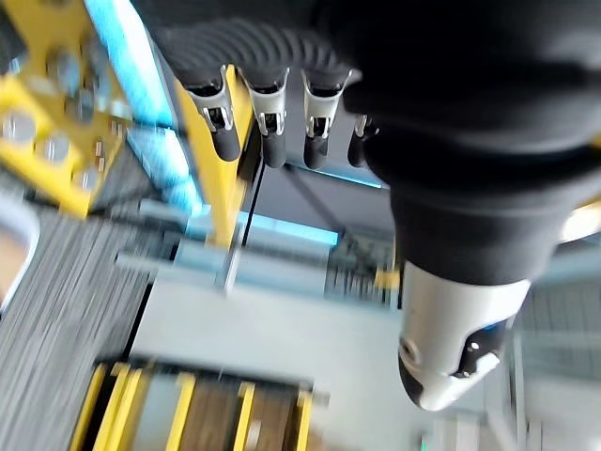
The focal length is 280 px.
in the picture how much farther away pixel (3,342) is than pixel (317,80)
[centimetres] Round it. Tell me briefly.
Estimated 92 cm.
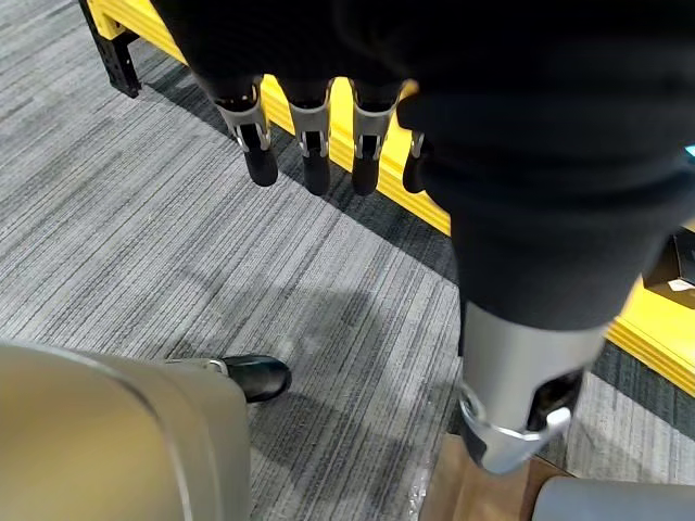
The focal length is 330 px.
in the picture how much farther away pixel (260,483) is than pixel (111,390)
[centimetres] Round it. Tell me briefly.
Estimated 32 cm.
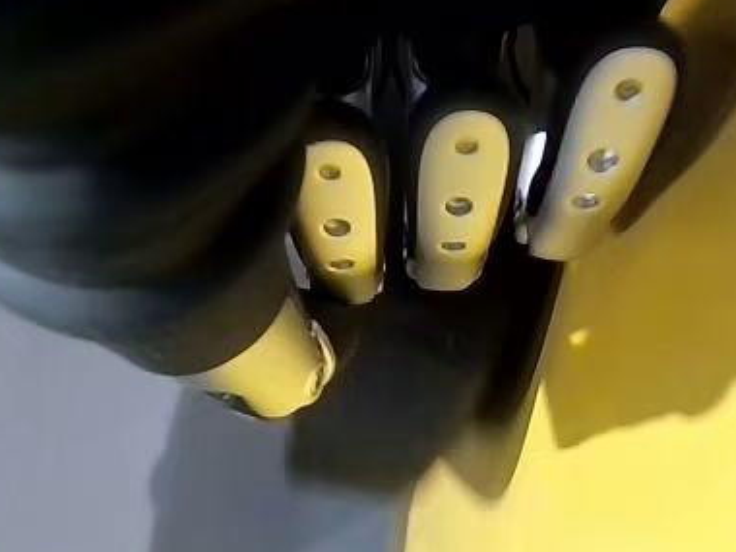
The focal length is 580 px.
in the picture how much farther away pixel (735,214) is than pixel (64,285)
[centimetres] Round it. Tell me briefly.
Estimated 2 cm.
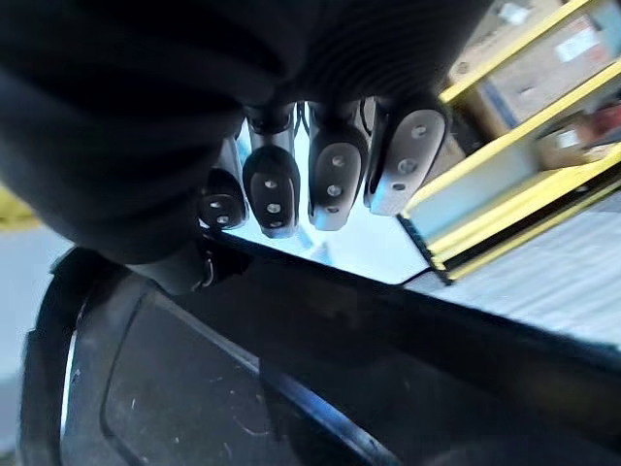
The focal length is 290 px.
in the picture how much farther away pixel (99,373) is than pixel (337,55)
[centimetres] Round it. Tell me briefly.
Estimated 14 cm.
